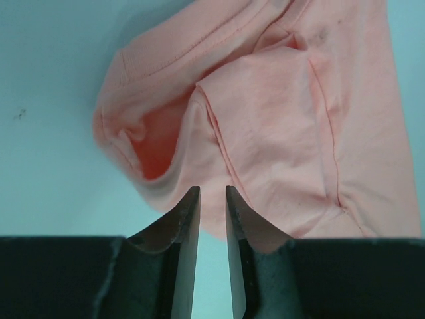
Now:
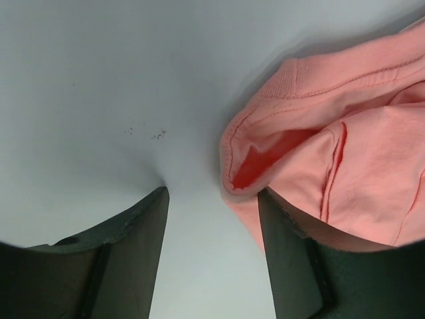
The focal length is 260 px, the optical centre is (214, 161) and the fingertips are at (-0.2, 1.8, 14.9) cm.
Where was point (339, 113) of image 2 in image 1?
[196, 79]
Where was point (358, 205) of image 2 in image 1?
[265, 157]
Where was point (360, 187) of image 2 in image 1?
[261, 139]
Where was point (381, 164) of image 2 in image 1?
[268, 112]
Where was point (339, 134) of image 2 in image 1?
[202, 99]
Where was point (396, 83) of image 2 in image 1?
[242, 32]
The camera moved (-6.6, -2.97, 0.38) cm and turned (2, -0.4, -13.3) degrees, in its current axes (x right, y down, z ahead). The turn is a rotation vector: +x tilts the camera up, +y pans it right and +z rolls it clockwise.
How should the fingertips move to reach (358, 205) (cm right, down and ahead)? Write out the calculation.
Match in image 1: (265, 157)
Lens distortion: small
Corrected for the turn = (265, 157) rotated by (-2, 0.4, 13.3) degrees = (265, 178)
Disparity in x = 265 - 358 = -93 px
Pixels from centre = 265 - 214 = 51 px
Depth = (focal length * move right - pixels from centre * move ahead) / disparity = (260 * (-6.6) - 51 * 0.38) / (-93) = (-1716 - 19.38) / (-93) = -1735.38 / (-93) = 18.7 cm
Right of the camera = (x - centre x) * depth / focal length = (358 - 214) * 18.7 / 260 = 10.4 cm
Down from the camera = (y - centre y) * depth / focal length = (205 - 161) * 18.7 / 260 = 3.2 cm
Offset = (right, down, depth) - fingertips = (10.4, 3.2, 18.7) - (-0.2, 1.8, 14.9) = (10.6, 1.4, 3.8) cm
Would closing now pinch that exact spot? no
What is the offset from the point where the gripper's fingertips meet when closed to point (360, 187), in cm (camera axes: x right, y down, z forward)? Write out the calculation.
Match in image 1: (261, 139)
Lens distortion: small
Corrected for the turn = (261, 139) rotated by (-2, 0.4, 13.3) degrees = (266, 160)
Disparity in x = 266 - 360 = -94 px
Pixels from centre = 266 - 214 = 52 px
Depth = (focal length * move right - pixels from centre * move ahead) / disparity = (260 * (-6.6) - 52 * 0.38) / (-94) = (-1716 - 19.76) / (-94) = -1735.76 / (-94) = 18.5 cm
Right of the camera = (x - centre x) * depth / focal length = (360 - 214) * 18.5 / 260 = 10.4 cm
Down from the camera = (y - centre y) * depth / focal length = (187 - 161) * 18.5 / 260 = 1.9 cm
Offset = (right, down, depth) - fingertips = (10.4, 1.9, 18.5) - (-0.2, 1.8, 14.9) = (10.6, 0.1, 3.6) cm
Would closing now pinch that exact spot? no
